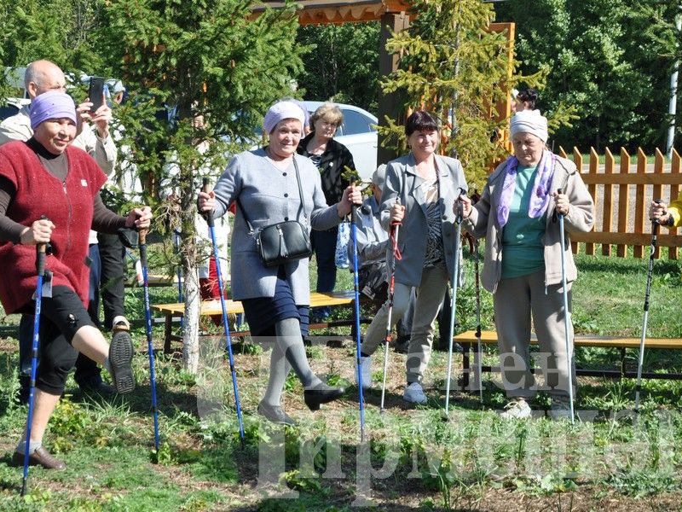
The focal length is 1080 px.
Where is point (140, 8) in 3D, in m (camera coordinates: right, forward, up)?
(-1.31, 7.07, 1.61)

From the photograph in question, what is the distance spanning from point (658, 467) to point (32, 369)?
324 cm

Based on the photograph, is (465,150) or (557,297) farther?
(465,150)

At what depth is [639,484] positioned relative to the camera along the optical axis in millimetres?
5462

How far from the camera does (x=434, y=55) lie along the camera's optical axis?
29.2 feet

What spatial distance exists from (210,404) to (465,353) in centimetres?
214

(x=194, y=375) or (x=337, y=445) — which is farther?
(x=194, y=375)

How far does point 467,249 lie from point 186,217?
22.8 feet

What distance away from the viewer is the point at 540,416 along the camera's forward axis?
7.13 m

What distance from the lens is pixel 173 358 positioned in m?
8.53

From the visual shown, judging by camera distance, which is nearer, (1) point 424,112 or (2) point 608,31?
(1) point 424,112

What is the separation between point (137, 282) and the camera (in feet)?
31.8

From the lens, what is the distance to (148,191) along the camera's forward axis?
7.48 meters

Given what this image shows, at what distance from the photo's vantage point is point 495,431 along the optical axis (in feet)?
21.1

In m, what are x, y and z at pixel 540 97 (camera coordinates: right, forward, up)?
(6.18, 33.54, 4.89)

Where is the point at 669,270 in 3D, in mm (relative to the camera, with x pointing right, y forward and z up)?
(3939, 13027, -169)

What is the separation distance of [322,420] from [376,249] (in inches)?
81.8

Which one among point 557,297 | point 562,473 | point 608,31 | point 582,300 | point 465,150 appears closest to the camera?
point 562,473

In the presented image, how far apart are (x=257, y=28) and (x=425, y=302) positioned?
2234 mm

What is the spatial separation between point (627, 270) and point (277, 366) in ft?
25.6

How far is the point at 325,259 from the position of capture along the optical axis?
10147mm

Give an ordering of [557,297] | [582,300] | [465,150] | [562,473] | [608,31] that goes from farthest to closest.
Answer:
[608,31], [582,300], [465,150], [557,297], [562,473]

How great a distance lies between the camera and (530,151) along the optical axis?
7.00 metres
